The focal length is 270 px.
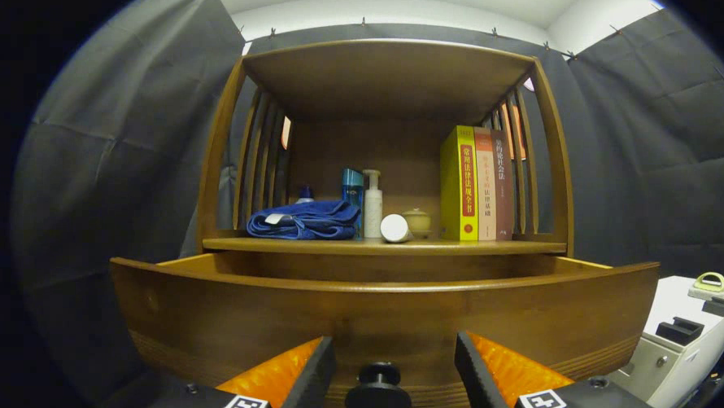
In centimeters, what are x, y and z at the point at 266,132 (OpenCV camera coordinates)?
(-22.8, -19.7, 58.4)

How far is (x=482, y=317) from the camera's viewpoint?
0.421 feet

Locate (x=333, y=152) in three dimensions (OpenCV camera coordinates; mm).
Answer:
(-84, -169, 748)

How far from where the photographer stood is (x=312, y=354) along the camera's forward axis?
0.350ft

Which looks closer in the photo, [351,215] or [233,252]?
[233,252]

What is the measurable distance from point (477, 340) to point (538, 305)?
0.052m

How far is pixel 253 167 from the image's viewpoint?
0.532 metres

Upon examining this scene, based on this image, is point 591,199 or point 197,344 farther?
point 591,199

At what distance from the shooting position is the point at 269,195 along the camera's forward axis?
618 mm

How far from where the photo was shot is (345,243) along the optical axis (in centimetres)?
36.0

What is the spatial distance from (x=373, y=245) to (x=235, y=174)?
3.127 feet

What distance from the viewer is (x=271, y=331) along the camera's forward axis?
0.443 feet

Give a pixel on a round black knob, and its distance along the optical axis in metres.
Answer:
(378,392), 0.093 metres

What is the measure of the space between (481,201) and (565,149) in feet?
0.755

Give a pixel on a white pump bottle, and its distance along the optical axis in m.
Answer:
(372,205), 0.663 m

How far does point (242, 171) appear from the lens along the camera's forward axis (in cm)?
48.3

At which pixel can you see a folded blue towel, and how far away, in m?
[305,221], 0.440 m

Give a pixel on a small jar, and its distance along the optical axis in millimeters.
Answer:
[419, 222], 612 millimeters

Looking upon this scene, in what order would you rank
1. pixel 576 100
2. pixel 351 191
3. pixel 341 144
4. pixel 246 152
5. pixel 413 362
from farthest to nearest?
1. pixel 576 100
2. pixel 341 144
3. pixel 351 191
4. pixel 246 152
5. pixel 413 362

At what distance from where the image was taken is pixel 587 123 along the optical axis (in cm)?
101.0

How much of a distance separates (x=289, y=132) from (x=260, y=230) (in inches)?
15.02
